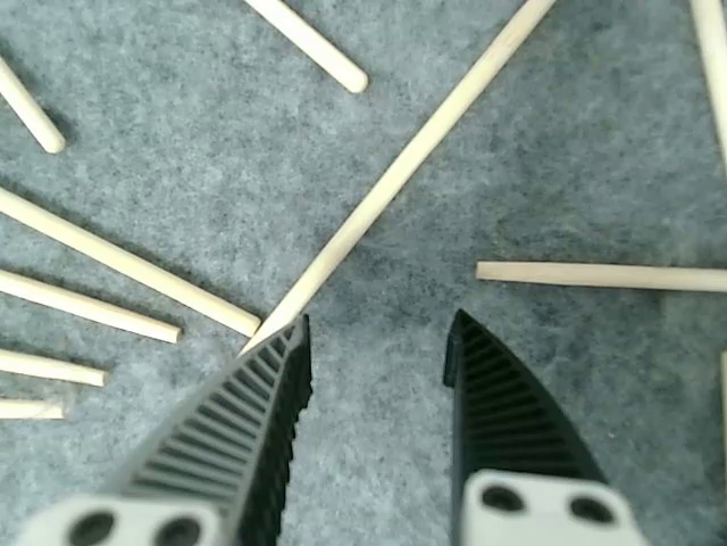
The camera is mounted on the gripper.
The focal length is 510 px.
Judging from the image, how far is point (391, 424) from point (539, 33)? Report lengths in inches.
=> 4.3 in.
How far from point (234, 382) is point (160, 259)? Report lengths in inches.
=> 2.2 in.
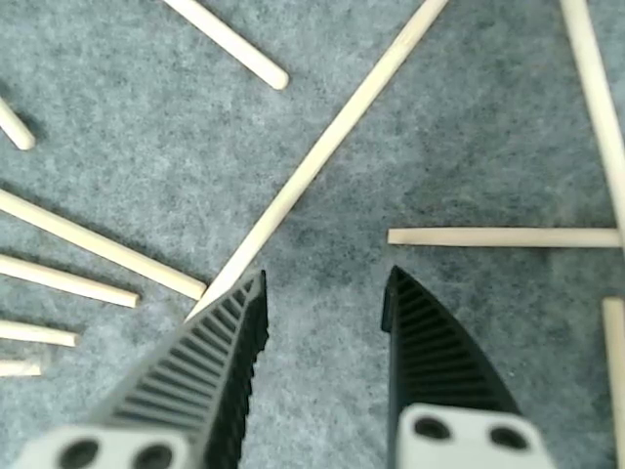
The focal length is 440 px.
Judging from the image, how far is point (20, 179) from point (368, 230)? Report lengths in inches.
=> 4.5 in.
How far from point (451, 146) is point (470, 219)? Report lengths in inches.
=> 0.9 in.
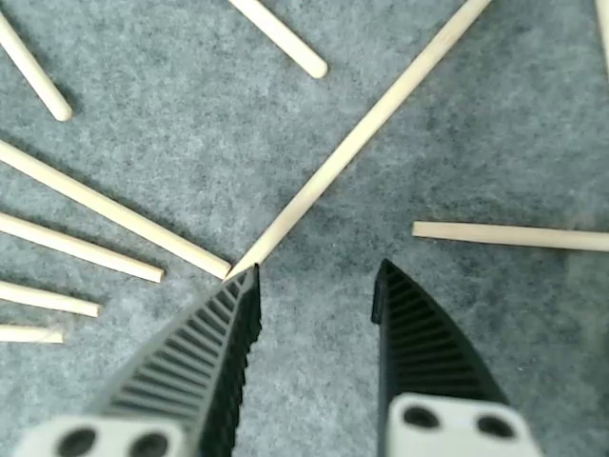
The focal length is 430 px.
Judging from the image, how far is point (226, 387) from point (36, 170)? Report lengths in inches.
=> 4.0 in.
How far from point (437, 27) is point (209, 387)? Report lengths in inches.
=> 4.6 in.
